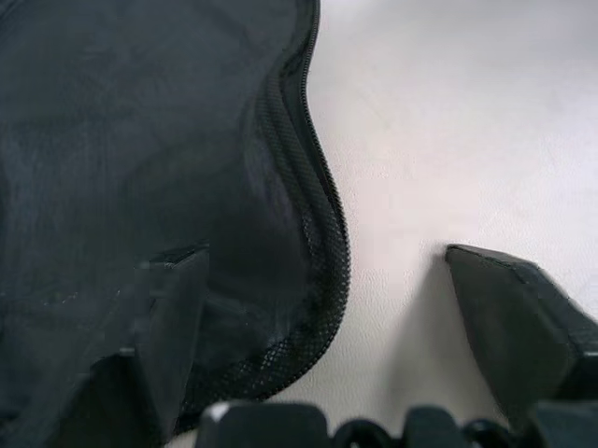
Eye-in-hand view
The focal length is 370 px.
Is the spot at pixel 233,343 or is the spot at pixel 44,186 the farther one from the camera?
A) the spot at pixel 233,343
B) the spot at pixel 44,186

B) the spot at pixel 44,186

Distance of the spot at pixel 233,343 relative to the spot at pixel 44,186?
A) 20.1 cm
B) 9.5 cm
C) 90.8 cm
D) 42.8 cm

B) 9.5 cm

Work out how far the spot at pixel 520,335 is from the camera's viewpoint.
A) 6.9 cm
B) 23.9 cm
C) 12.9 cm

A) 6.9 cm

